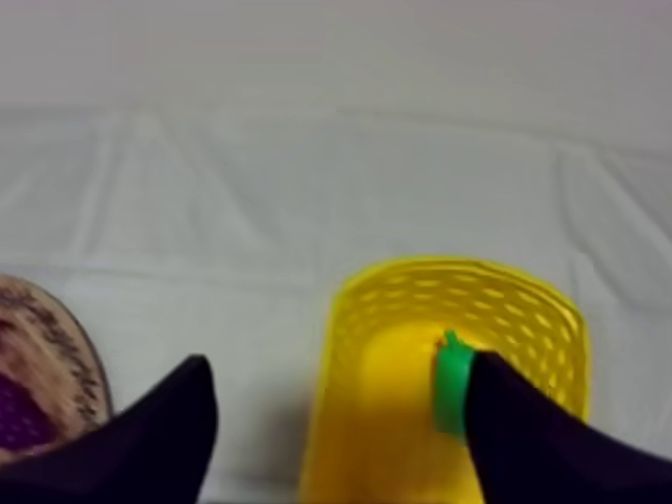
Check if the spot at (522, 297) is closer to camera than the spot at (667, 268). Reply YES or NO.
YES
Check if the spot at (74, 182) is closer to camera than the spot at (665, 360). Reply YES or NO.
NO
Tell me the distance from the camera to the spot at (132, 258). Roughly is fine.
roughly 46cm
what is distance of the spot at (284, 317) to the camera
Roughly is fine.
roughly 44cm
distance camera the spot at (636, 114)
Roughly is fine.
roughly 48cm
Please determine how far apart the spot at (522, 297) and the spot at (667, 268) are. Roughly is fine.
roughly 22cm
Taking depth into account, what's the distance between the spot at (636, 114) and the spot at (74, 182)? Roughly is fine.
roughly 57cm
